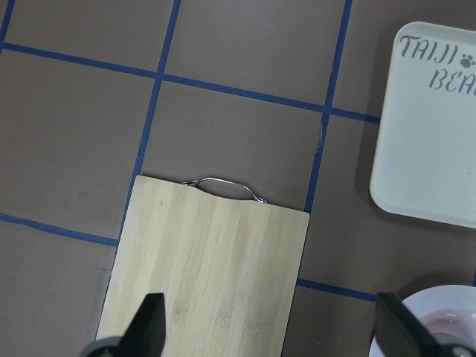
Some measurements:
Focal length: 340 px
Q: Aligning with the white round plate at 447,306. Lateral correction? Vertical correction? No need to be exact. Reply in plain English.
A: Translate 25 cm to the right and 13 cm down.
Q: Moving forward 41 cm along where it's aimed, does the hand stay short of the white round plate at 447,306? Reply YES or NO.
A: NO.
